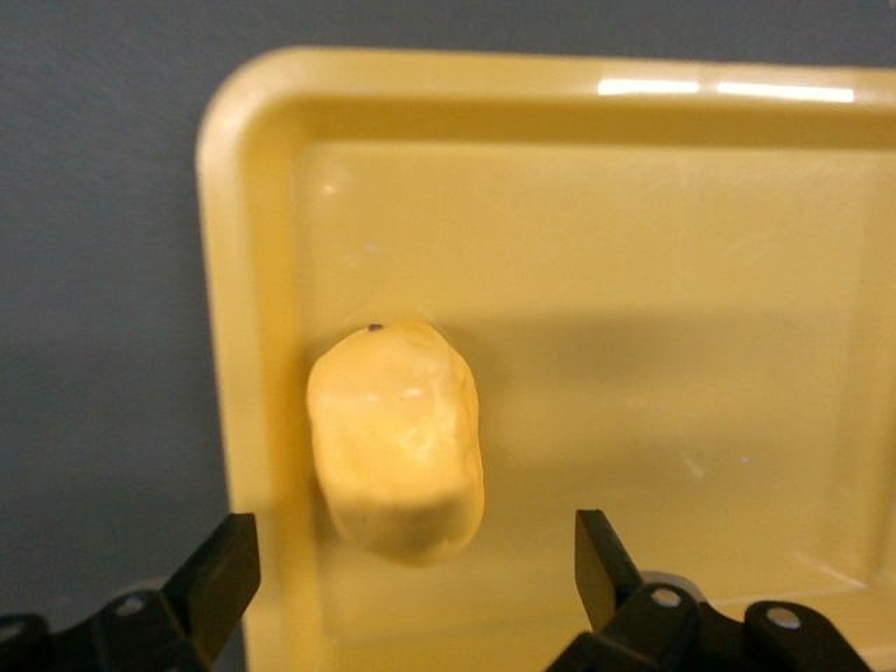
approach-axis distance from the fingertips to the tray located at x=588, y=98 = 4.0 centimeters
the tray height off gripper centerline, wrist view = 14.5 centimeters up
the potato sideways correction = 0.6 centimeters to the left
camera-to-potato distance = 17.3 centimeters
